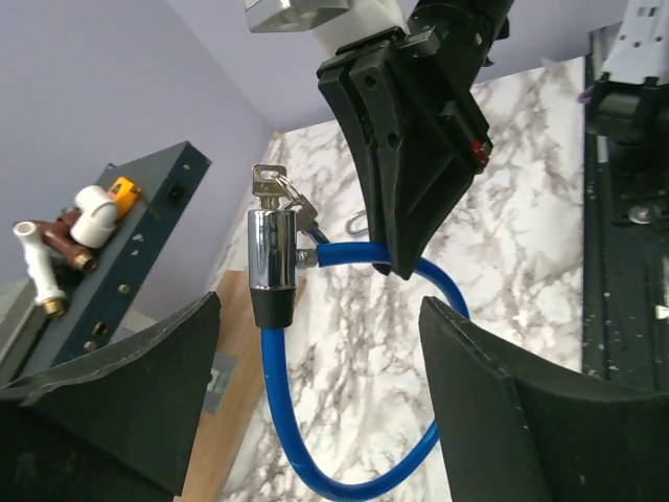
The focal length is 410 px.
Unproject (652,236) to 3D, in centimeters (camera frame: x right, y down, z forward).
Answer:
(38.2, -2.3, 49.1)

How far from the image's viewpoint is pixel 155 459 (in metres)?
0.075

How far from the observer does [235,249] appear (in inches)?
36.24

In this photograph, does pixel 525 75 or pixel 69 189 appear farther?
pixel 525 75

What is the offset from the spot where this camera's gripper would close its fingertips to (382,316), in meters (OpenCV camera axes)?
(0.075, 0.074, 0.482)

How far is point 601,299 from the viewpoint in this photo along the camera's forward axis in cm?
48.7

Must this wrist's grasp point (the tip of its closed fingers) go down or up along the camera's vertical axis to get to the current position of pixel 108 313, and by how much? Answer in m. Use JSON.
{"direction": "down", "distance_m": 0.044}

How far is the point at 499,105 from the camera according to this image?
0.738 m

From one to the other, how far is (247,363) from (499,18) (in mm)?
614

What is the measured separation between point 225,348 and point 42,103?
0.748m

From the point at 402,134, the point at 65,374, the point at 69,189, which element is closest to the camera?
the point at 65,374

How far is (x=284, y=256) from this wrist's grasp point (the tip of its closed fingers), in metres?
0.058

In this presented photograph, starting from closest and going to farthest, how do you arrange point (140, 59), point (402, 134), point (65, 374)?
point (65, 374), point (402, 134), point (140, 59)

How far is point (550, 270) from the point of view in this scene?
535mm

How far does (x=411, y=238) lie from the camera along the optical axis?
246 mm

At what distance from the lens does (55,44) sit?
675 millimetres

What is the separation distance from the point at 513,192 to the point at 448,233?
0.376ft

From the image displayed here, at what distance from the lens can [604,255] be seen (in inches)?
20.11

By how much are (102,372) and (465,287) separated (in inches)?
21.88

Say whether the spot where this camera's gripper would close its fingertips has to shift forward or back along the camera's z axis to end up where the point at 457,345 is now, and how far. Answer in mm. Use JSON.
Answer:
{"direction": "back", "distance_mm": 52}

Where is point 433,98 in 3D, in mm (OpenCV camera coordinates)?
(53, -87, 225)

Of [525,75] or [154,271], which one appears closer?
[525,75]

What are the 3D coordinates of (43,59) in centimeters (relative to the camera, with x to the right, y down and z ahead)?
(-47.8, -32.0, 65.8)

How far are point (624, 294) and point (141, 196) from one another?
1.962 feet

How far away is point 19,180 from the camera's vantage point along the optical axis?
62.4 cm

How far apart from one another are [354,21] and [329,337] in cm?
51.5
